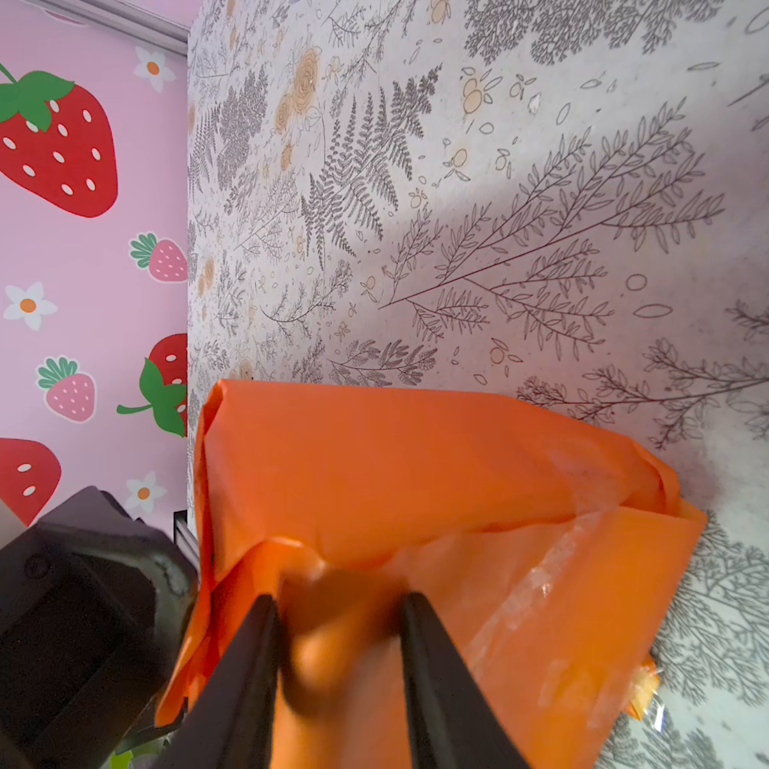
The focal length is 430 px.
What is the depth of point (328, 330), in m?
0.329
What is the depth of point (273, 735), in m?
0.088
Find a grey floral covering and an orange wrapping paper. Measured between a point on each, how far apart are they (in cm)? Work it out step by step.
Grey floral covering: pixel (620, 212), depth ≈ 16.0 cm
Orange wrapping paper: pixel (547, 527), depth ≈ 10.6 cm
Difference across the image ≈ 10.5 cm
Depth difference = 16.0 - 10.6 = 5.4 cm
Straight-line distance = √(difference across the image² + depth difference²) = √(10.5² + 5.4²) = 11.8 cm
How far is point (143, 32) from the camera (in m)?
0.669
